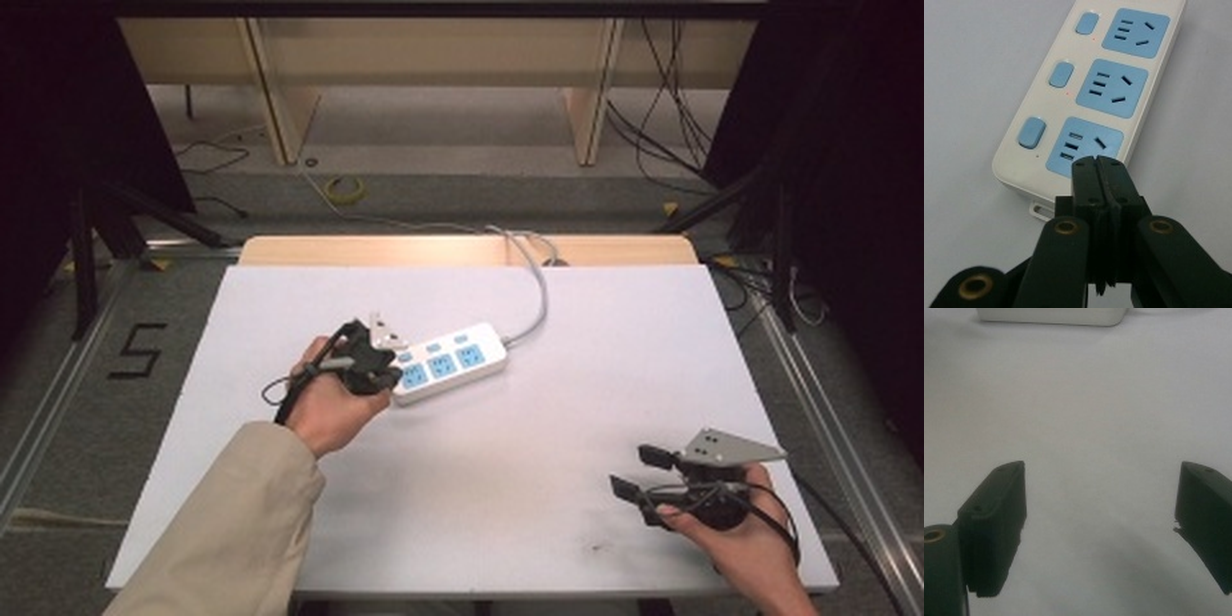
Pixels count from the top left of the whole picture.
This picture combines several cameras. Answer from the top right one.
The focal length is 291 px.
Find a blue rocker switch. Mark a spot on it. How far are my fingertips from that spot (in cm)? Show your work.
Where the fingertips would meet: pixel (1096, 179), depth ≈ 11.4 cm
Blue rocker switch: pixel (1031, 131), depth ≈ 16.6 cm
Forward = object depth - fingertip depth = 16.6 - 11.4 = 5.2 cm
Right of the fingertips ≈ -3.3 cm
Down from the fingertips ≈ -2.4 cm
Straight-line distance = √(forward² + right² + down²) = √(5.2² + (-3.3)² + (-2.4)²) = 6.6 cm
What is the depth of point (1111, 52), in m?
0.177
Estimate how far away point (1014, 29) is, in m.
0.240
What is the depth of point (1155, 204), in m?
0.172
